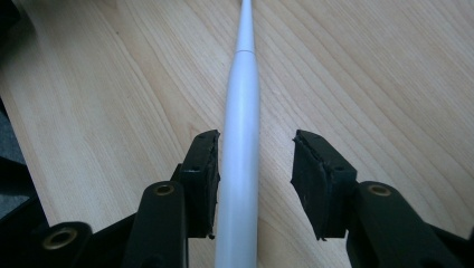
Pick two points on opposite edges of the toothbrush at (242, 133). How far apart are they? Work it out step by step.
Physical size ≈ 2.3 cm
Edges: (223, 133), (258, 134)
Apparent size = sqrt((258 - 223)^2 + (134 - 133)^2) = 35 px
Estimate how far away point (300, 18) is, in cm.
19.6
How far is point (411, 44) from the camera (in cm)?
17.9
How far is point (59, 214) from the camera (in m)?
0.180
